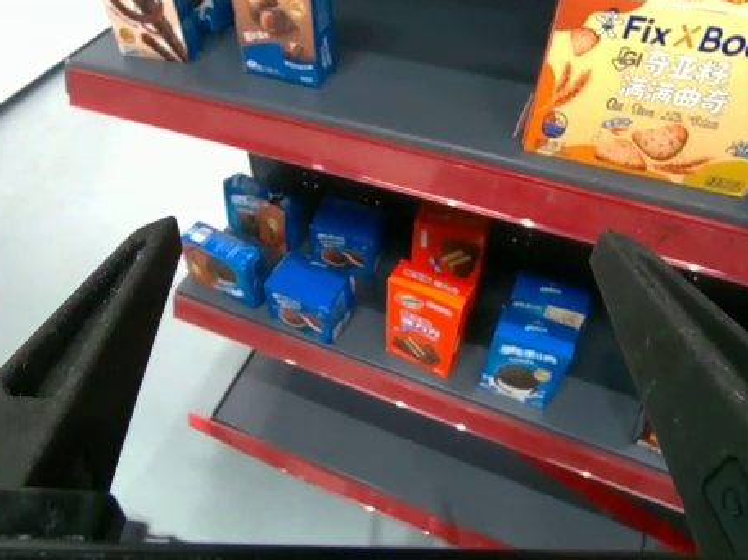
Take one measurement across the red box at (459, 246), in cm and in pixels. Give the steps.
Physical size ≈ 9.9 cm
Opposite edges: (415, 235), (483, 252)
Size in the image = √((483 - 415)² + (252 - 235)²) = 70 px
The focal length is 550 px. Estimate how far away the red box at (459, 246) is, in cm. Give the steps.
Distance from the camera = focal length × physical size / size in the image = 550 × 9.9 / 70 = 77.8 cm
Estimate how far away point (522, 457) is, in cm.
113.0
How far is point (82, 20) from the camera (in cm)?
256.9
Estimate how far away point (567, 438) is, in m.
0.746
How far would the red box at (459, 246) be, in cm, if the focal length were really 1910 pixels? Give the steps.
Distance from the camera = focal length × physical size / size in the image = 1910 × 9.9 / 70 = 270.1 cm
